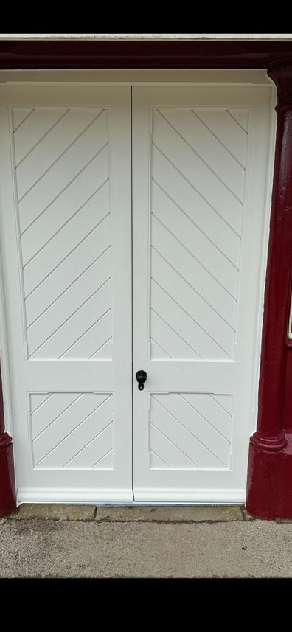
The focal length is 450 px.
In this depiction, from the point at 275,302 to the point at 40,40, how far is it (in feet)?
6.86

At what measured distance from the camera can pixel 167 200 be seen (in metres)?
2.95

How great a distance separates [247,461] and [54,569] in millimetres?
1498

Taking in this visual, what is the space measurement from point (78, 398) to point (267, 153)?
2122 millimetres

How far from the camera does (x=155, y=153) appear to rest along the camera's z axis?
9.47ft

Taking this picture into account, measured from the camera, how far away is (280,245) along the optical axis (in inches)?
113

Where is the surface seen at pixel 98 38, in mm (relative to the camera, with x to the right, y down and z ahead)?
(-254, -1479, 2349)

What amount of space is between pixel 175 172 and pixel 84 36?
3.10ft

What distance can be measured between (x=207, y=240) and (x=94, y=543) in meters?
2.16

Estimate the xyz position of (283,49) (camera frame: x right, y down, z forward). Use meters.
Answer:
(0.78, -1.51, 2.51)

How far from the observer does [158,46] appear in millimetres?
2533

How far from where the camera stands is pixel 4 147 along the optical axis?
286 cm

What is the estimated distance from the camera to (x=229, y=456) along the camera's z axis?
11.0ft

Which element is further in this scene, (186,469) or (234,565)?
(186,469)

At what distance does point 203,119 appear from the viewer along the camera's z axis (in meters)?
2.84

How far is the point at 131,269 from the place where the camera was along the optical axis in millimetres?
3046

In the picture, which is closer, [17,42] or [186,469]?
[17,42]

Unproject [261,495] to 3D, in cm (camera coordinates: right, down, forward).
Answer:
(82, 127, 319)

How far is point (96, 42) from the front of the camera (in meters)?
2.52

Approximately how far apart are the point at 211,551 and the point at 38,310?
196 cm

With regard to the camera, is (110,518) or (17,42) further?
(110,518)
